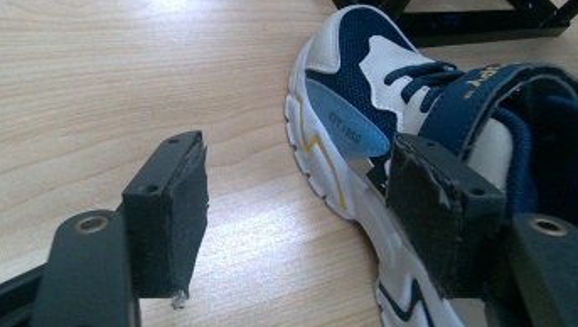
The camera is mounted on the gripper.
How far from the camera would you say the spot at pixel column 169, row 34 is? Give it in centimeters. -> Looks like 22.4 centimetres.
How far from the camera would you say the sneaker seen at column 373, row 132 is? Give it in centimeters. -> Looks like 17.9 centimetres.
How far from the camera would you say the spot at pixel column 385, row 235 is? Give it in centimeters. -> Looks like 17.1 centimetres.
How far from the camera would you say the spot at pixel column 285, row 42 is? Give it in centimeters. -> Looks like 25.4 centimetres.
